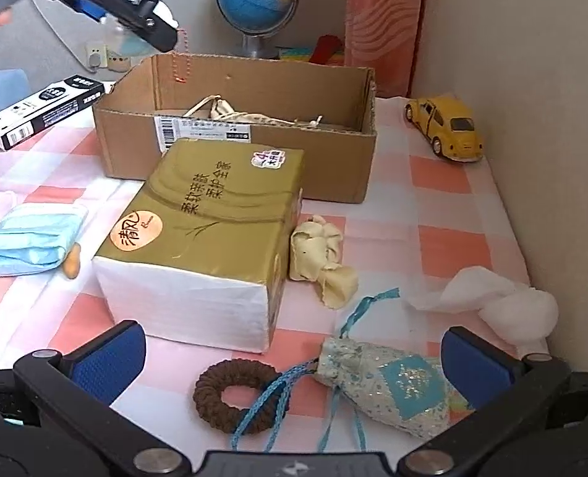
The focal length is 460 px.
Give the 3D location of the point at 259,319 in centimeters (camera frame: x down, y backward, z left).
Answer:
(4.1, -23.1, 1.8)

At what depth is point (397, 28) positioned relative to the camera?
33.04 inches

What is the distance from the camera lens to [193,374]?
0.241 m

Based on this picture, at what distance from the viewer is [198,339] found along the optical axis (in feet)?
0.817

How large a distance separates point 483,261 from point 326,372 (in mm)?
161

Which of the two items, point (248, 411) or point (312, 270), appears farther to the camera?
point (312, 270)

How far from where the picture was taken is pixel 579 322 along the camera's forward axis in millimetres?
238

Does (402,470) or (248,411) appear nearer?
(402,470)

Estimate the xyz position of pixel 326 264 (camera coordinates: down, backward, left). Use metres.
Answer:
(0.016, -0.285, -0.020)

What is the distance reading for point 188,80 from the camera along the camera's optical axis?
1.460 feet

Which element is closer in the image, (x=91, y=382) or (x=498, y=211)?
(x=91, y=382)

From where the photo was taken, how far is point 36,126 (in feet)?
1.476

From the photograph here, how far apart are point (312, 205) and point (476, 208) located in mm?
139

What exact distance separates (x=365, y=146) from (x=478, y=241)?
113 mm

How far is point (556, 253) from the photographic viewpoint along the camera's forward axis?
279mm

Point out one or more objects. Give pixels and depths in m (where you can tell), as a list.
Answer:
- red bead chain (182, 60)
- pouch (392, 385): 0.213 m
- counter (447, 175): 0.407 m

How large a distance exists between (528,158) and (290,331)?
23.8 cm

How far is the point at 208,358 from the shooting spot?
9.83 inches
